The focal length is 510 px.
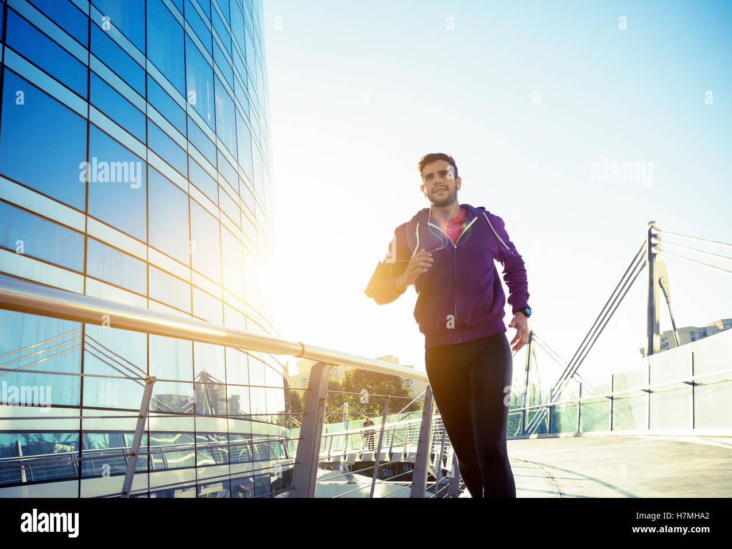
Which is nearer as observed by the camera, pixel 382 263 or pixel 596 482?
pixel 382 263

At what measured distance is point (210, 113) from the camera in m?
16.8

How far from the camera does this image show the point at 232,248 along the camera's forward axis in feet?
54.4

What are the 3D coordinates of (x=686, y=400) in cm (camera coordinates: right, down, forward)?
(620, 243, 988)

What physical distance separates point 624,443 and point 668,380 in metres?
3.09

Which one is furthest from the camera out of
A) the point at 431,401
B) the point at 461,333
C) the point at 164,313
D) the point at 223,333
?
the point at 431,401

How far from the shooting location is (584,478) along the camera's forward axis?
4757mm

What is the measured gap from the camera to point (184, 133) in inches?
586

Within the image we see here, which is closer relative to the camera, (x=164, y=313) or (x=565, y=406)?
(x=164, y=313)

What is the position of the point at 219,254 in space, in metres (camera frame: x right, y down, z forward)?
(-4.42, -0.60, 15.38)

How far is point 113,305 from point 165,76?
591 inches

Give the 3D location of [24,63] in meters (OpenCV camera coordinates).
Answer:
(-6.53, -4.04, 9.78)

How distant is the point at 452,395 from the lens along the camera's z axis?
101 inches

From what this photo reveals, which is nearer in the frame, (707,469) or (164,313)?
(164,313)

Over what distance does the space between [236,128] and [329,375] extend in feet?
59.2

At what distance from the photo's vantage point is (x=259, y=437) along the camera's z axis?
1497 cm

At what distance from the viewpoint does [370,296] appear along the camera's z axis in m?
2.85

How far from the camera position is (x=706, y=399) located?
30.1 feet

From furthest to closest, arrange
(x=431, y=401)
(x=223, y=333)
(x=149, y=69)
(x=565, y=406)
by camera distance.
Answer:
(x=565, y=406) > (x=149, y=69) > (x=431, y=401) > (x=223, y=333)

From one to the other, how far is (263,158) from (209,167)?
717 centimetres

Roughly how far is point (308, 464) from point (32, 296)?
1.40 metres

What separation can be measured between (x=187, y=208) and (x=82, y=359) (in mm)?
5710

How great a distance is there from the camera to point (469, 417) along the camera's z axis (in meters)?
2.52
